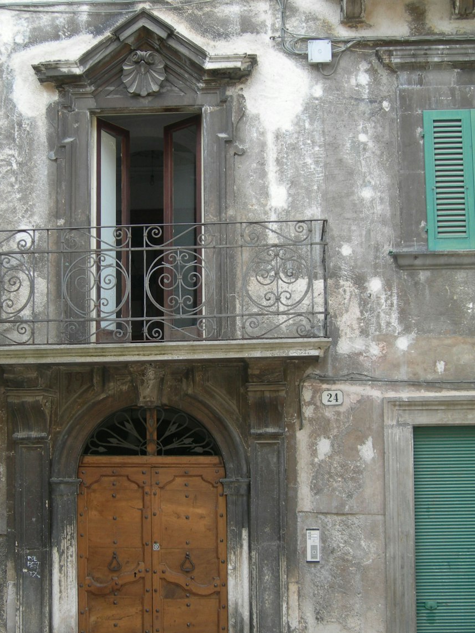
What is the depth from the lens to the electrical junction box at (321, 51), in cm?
767.2
